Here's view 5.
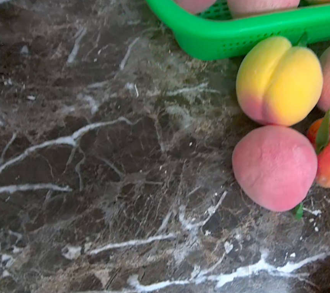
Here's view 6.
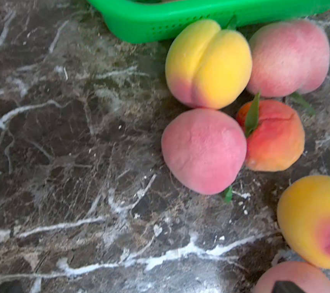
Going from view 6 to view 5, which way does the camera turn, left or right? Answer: left
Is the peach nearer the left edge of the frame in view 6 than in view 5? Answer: yes
